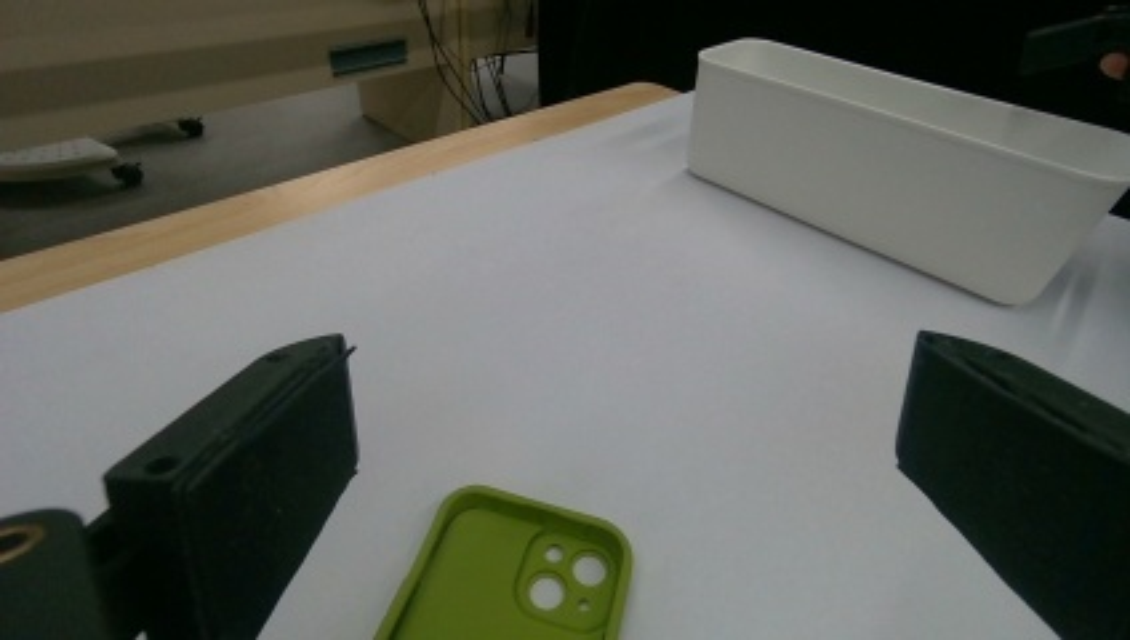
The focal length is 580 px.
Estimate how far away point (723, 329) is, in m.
0.33
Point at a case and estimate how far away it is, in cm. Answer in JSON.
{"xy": [515, 574], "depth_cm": 21.3}
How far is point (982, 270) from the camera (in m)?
0.36
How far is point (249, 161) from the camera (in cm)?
175.1
